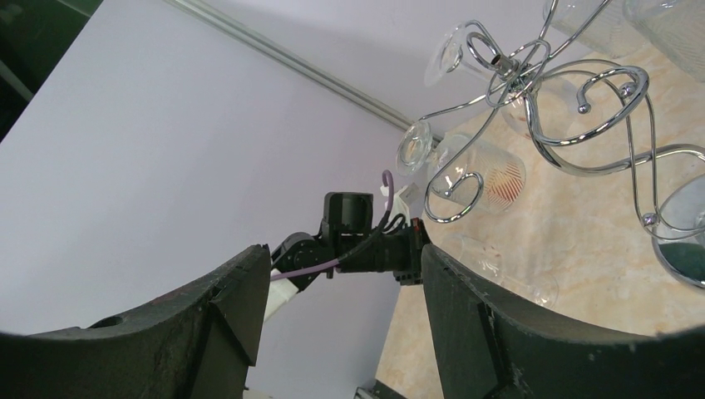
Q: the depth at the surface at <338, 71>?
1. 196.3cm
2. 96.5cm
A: 2
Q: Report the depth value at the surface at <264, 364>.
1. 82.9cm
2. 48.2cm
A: 1
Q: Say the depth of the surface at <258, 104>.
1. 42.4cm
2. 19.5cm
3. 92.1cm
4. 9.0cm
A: 3
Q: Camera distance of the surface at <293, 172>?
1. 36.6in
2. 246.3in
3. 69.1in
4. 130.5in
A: 1
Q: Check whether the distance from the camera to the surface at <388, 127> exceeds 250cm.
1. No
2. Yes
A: 1
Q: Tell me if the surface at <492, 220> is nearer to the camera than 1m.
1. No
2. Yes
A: 2
